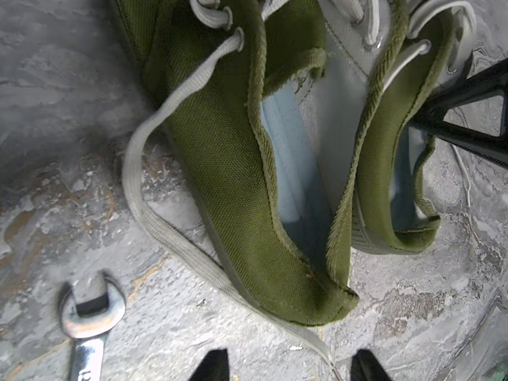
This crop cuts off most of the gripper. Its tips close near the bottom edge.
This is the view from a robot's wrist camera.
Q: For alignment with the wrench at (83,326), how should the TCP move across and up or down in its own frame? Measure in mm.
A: left 96 millimeters, then down 28 millimeters
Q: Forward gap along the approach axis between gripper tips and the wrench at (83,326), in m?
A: 0.040 meters
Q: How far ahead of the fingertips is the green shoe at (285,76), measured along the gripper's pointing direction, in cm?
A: 6.8 centimeters
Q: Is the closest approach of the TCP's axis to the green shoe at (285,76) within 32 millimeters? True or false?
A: false
